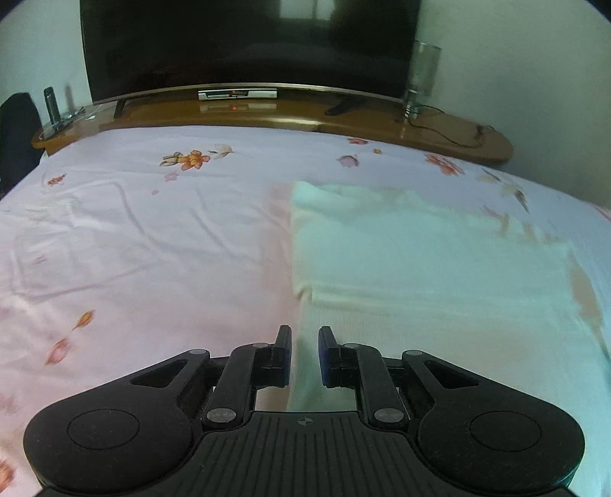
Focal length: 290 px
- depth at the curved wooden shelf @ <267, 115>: 0.744 m
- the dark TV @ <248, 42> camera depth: 0.652 m
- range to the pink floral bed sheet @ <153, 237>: 0.245 m
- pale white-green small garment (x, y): <428, 260>
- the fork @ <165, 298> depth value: not in view
